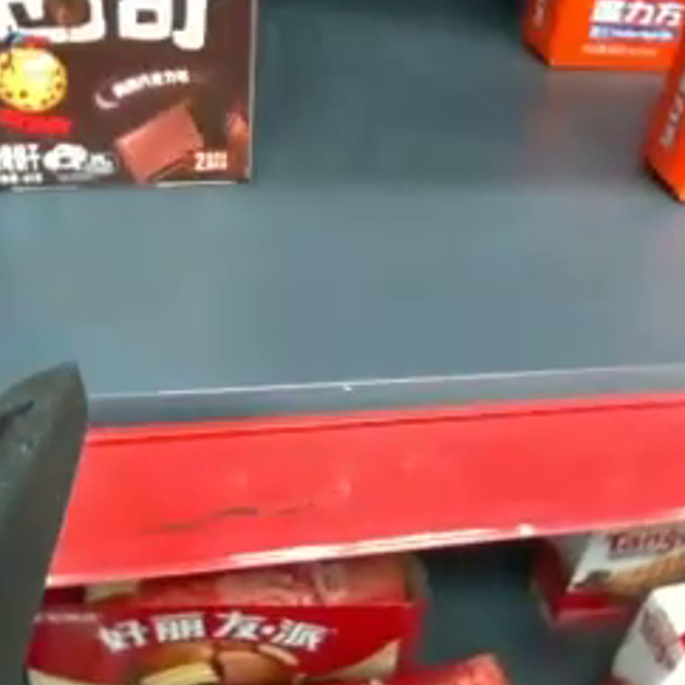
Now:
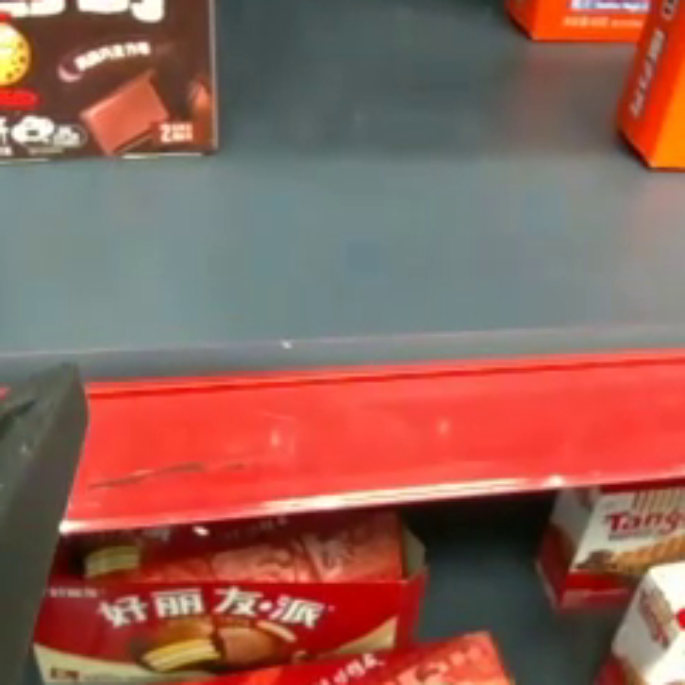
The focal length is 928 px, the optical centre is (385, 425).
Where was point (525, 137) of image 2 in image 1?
[554, 167]
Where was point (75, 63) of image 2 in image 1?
[112, 90]
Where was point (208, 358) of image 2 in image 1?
[261, 399]
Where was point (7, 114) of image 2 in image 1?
[39, 141]
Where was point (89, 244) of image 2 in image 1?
[128, 277]
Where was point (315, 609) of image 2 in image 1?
[318, 633]
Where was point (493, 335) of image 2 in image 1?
[547, 375]
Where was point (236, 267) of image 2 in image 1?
[281, 302]
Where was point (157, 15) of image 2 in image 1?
[198, 43]
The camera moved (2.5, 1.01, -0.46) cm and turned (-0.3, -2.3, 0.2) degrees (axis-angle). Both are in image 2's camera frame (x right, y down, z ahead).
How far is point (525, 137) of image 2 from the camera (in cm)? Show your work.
Match in image 1: (554, 167)
Lens distortion: small
Without the rotation = (554, 167) rotated by (0.3, 2.3, -0.2) degrees = (592, 159)
Parallax in x = 592 − 525 = 67 px
Pixels from centre = 592 − 385 = 207 px
Depth = (focal length × move right − pixels from centre × move ahead) ÷ parallax = (928 × 2.5 − 207 × (-0.46)) ÷ 67 = (2320 − (-95.22)) ÷ 67 = 2415.22 ÷ 67 = 36.0 cm
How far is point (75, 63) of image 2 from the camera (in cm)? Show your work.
Match in image 1: (112, 90)
Lens distortion: small
Without the rotation = (112, 90) rotated by (0.3, 2.3, -0.2) degrees = (150, 89)
Parallax in x = 150 − 75 = 75 px
Pixels from centre = 150 − 385 = -235 px
Depth = (focal length × move right − pixels from centre × move ahead) ÷ parallax = (928 × 2.5 − (-235) × (-0.46)) ÷ 75 = (2320 − 108.1) ÷ 75 = 2211.9 ÷ 75 = 29.5 cm
